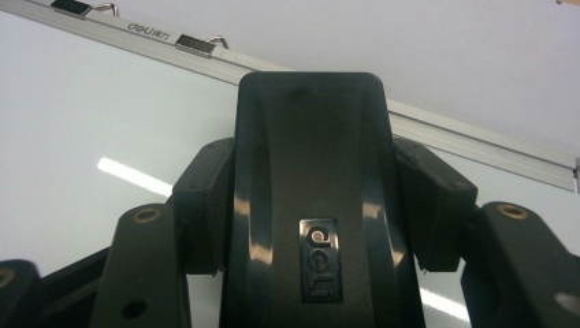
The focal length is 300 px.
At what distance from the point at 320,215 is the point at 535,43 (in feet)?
0.640

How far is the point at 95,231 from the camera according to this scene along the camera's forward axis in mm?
108

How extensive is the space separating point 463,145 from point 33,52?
207 mm

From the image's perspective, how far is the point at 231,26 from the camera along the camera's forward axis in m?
0.170

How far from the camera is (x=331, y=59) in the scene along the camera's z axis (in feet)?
0.534

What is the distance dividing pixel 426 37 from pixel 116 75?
6.69 inches

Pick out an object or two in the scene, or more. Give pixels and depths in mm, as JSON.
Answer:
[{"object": "black board eraser", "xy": [311, 205], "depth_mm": 77}]

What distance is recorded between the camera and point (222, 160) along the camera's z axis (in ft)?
0.272

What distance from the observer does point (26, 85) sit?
0.439 feet

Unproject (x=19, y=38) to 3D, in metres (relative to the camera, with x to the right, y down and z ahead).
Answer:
(-0.132, -0.061, 0.145)

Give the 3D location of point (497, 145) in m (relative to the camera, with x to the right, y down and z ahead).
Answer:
(0.094, -0.008, 0.134)

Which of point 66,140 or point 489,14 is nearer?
point 66,140

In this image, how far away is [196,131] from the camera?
0.422 feet

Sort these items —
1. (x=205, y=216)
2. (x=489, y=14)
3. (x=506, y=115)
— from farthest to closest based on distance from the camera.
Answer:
(x=489, y=14), (x=506, y=115), (x=205, y=216)

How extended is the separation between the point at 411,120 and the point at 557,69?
0.110 metres

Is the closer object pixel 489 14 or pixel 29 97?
pixel 29 97

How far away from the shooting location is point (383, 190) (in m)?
0.080

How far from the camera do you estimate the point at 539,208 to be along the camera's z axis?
0.407ft
